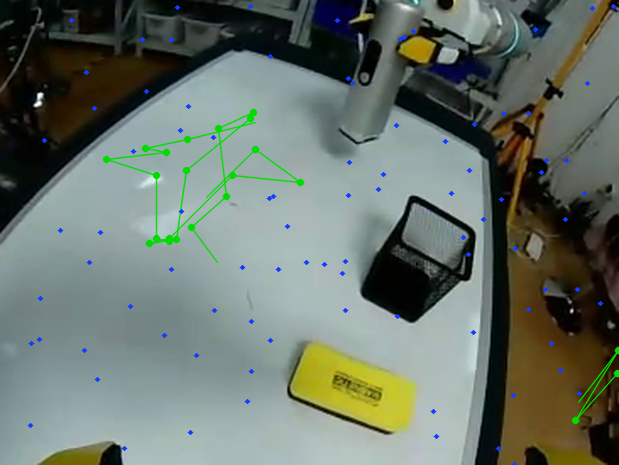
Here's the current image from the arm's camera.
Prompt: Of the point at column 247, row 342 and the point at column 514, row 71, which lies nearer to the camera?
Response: point at column 247, row 342

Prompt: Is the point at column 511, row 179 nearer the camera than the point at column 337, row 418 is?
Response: No.

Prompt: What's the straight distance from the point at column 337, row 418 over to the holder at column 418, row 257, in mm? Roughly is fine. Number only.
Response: 160

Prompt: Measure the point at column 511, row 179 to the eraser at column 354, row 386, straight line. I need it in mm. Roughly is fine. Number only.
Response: 2095

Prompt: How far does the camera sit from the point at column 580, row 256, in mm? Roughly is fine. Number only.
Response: 2047

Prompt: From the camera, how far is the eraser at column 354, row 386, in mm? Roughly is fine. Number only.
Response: 282

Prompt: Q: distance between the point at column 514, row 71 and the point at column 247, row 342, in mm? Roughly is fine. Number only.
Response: 2169

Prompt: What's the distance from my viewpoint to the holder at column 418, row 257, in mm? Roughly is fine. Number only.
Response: 303

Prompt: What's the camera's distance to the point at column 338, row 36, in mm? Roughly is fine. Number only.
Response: 1743

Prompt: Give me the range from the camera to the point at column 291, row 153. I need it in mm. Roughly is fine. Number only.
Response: 503

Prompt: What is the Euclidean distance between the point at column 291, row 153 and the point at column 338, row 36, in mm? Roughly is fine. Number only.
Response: 1585

